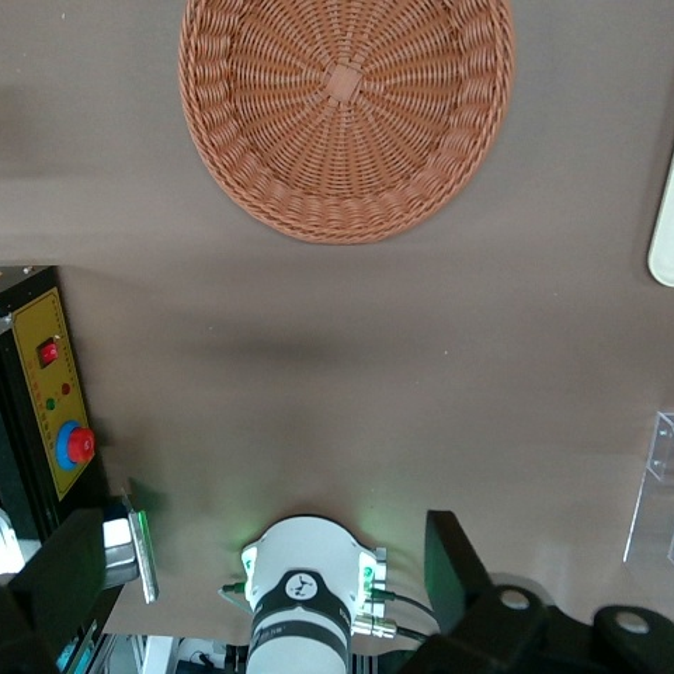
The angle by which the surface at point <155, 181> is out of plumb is 90 deg.
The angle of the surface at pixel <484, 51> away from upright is 31 deg.
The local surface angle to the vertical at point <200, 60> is 30 deg.
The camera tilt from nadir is 23 deg.
